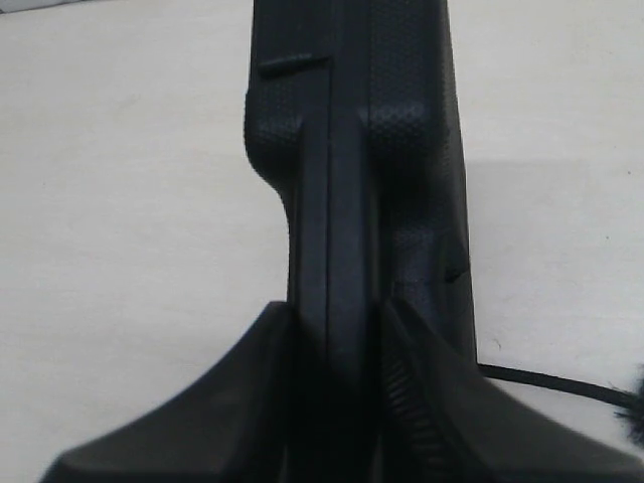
**Question:** depth from camera for the surface at (332, 377)
Give it in cm.
**Answer:** 10.3 cm

**Question:** Is the surface at (555, 239) more distant from the camera than 21 cm? Yes or no?
**Answer:** yes

**Question:** Depth-wise, the surface at (284, 422) or the surface at (69, 78): which comes first?
**Answer:** the surface at (284, 422)

**Question:** Find the depth of the surface at (472, 179). Give it in cm.
**Answer:** 33.2 cm

